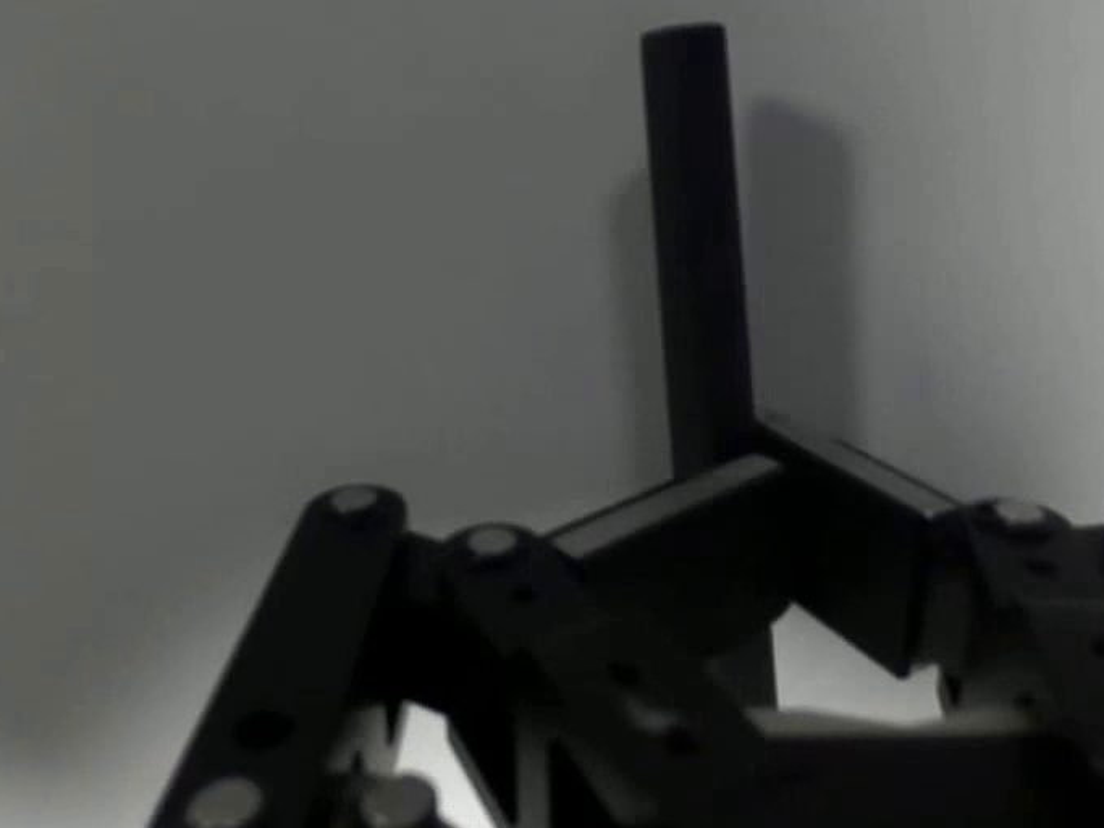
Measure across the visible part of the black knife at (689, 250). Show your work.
Real size ≈ 1.2 cm
Endpoints: (655, 253), (740, 247)
Size in pixels = √((740 − 655)² + (253 − 247)²) = 85 px
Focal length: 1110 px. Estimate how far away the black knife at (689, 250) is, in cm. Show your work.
Depth = focal length × real size / size in pixels = 1110 × 1.2 / 85 = 15.7 cm
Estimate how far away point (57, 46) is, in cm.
15.2
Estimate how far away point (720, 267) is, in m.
0.151
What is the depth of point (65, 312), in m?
0.157
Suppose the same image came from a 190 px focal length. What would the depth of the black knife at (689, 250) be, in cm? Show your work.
Depth = focal length × real size / size in pixels = 190 × 1.2 / 85 = 2.7 cm
